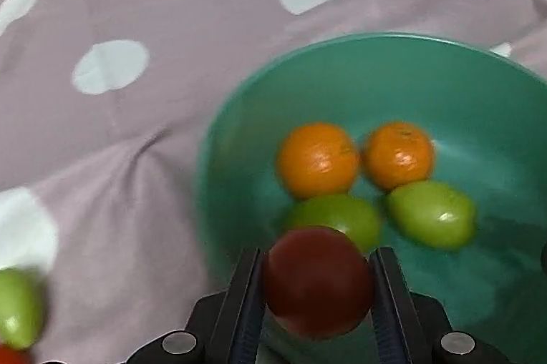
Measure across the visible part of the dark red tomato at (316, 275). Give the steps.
Actual span: about 2.9 cm
Endpoints: (308, 227), (328, 338)
Apparent span = sqrt((328 - 308)^2 + (338 - 227)^2) = 113 px
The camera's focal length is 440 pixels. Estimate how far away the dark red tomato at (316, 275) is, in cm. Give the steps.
Depth = focal length * actual span / apparent span = 440 * 2.9 / 113 = 11.3 cm
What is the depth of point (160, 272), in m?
0.21
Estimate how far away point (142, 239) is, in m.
0.22
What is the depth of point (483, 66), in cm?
25.0
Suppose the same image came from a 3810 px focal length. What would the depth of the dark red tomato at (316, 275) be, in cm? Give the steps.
Depth = focal length * actual span / apparent span = 3810 * 2.9 / 113 = 97.8 cm
